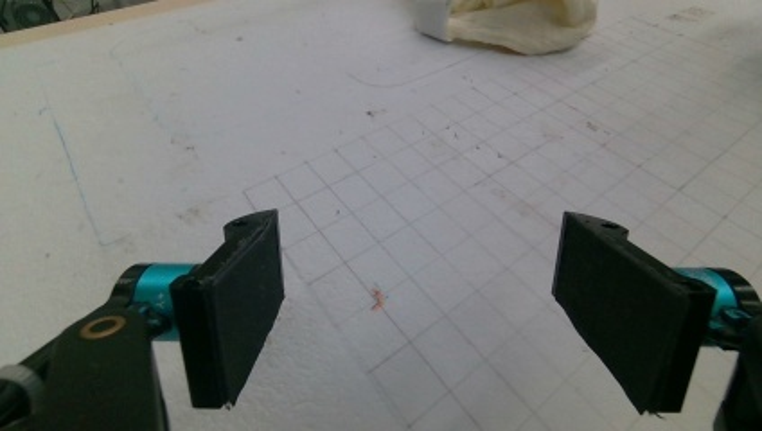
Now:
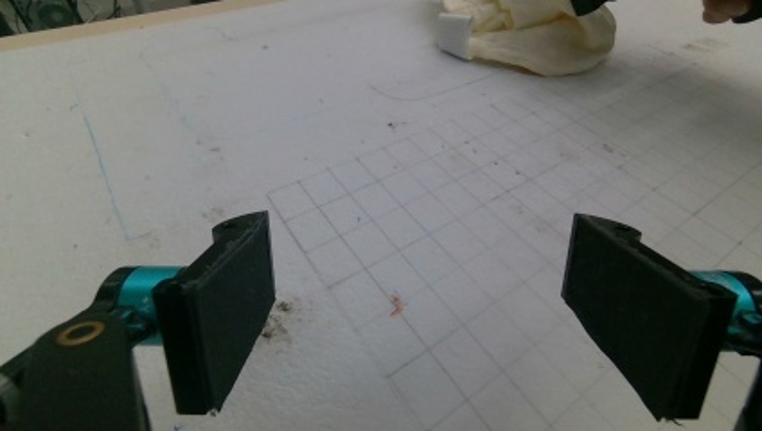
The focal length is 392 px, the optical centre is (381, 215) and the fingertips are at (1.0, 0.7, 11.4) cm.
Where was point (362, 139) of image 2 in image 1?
[340, 129]
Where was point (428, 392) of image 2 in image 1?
[410, 385]
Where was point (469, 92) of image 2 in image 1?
[450, 75]
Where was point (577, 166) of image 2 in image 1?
[561, 146]
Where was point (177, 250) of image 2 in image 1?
[152, 254]
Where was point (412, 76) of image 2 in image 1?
[391, 61]
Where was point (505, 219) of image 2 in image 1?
[487, 204]
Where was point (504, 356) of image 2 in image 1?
[487, 345]
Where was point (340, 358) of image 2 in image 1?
[320, 355]
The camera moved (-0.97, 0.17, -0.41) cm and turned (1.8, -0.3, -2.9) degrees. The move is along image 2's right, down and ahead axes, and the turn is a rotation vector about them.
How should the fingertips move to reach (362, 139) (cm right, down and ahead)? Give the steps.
Same point in image 1: (340, 129)
Lens distortion: small
Without the rotation = (340, 129) rotated by (-1.8, 0.3, 2.9) degrees = (346, 140)
Disparity in x = 346 − 362 = -16 px
Pixels from centre = 346 − 381 = -35 px
Depth = (focal length × move right − pixels from centre × move ahead) ÷ disparity = (392 × (-0.97) − (-35) × (-0.41)) ÷ (-16) = (-380.24 − 14.35) ÷ (-16) = -394.59 ÷ (-16) = 24.7 cm
Right of the camera = (x − centre x) × depth ÷ focal length = (362 − 381) × 24.7 ÷ 392 = -1.2 cm
Down from the camera = (y − centre y) × depth ÷ focal length = (139 − 215) × 24.7 ÷ 392 = -4.8 cm
From the fingertips = (right, down, depth) − fingertips = (-1.2, -4.8, 24.7) − (1.0, 0.7, 11.4) = (-2.2, -5.5, 13.3) cm
Between the fingers? no
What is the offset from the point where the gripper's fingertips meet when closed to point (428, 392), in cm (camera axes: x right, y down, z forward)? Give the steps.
Same point in image 1: (410, 385)
Lens distortion: small
Without the rotation = (410, 385) rotated by (-1.8, 0.3, 2.9) degrees = (403, 401)
Disparity in x = 403 − 428 = -25 px
Pixels from centre = 403 − 381 = 22 px
Depth = (focal length × move right − pixels from centre × move ahead) ÷ disparity = (392 × (-0.97) − 22 × (-0.41)) ÷ (-25) = (-380.24 − (-9.02)) ÷ (-25) = -371.22 ÷ (-25) = 14.8 cm
Right of the camera = (x − centre x) × depth ÷ focal length = (428 − 381) × 14.8 ÷ 392 = 1.8 cm
Down from the camera = (y − centre y) × depth ÷ focal length = (392 − 215) × 14.8 ÷ 392 = 6.7 cm
From the fingertips = (right, down, depth) − fingertips = (1.8, 6.7, 14.8) − (1.0, 0.7, 11.4) = (0.8, 6.0, 3.4) cm
Between the fingers? no
